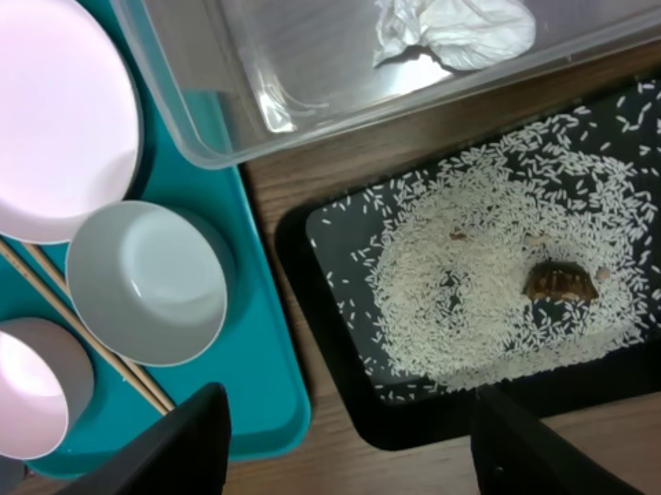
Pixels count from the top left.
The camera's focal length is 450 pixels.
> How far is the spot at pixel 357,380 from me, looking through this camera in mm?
338 millimeters.
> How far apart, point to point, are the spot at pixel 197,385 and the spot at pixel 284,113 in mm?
235 millimeters.
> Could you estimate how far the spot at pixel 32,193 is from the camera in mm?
356 millimeters.
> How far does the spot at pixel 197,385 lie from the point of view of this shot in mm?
380 millimeters.
